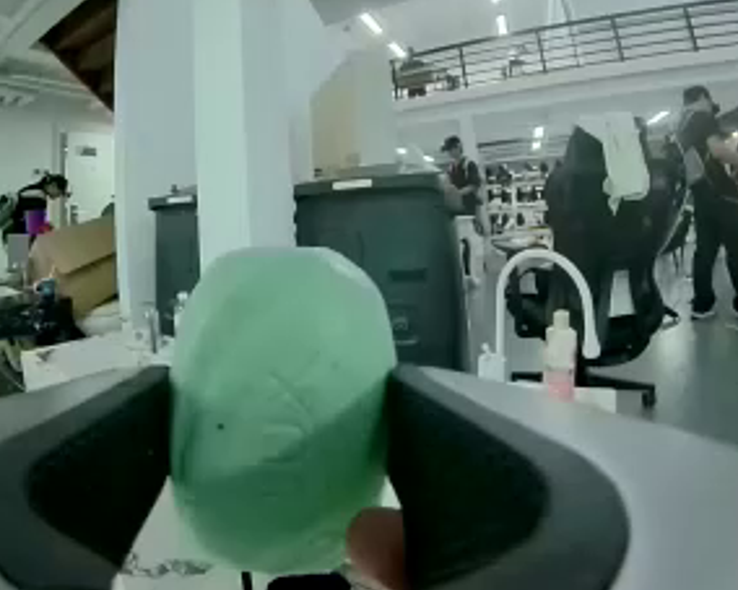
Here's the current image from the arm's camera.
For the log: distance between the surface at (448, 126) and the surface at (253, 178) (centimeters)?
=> Best guess: 577.9 centimeters.
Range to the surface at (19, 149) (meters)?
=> I'd say 2.851 meters.
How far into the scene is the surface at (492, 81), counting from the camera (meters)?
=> Approximately 5.520 meters.
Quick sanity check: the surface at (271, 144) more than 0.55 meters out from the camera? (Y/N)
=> Y
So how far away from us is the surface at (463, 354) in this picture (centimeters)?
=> It's 134.4 centimeters away.
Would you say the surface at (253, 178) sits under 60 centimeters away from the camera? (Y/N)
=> N
